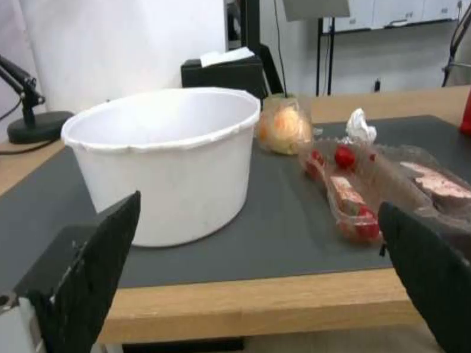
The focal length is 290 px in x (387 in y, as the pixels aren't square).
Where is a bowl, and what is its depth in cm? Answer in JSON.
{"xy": [168, 161], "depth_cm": 26.5}
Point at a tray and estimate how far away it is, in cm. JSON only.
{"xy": [402, 192], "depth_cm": 32.4}
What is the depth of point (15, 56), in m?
0.812
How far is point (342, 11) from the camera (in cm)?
163.7
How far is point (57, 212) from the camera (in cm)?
38.2
